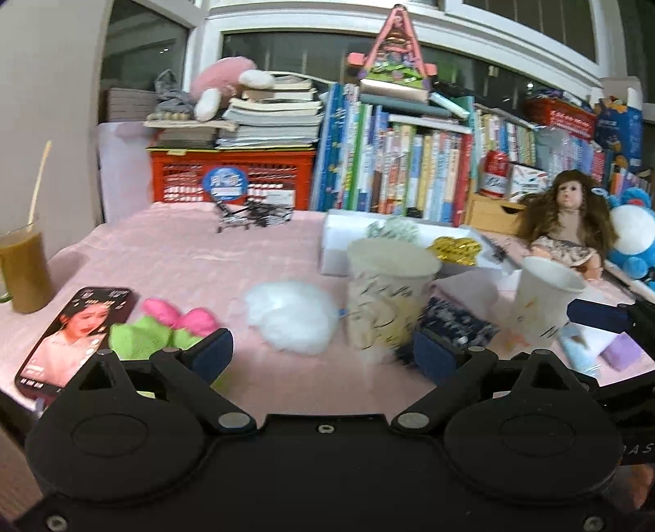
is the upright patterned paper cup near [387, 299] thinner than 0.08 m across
yes
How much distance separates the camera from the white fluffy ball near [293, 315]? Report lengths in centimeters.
24.2 cm
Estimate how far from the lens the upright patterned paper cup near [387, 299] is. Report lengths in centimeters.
21.6 cm
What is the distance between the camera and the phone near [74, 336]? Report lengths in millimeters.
200 mm
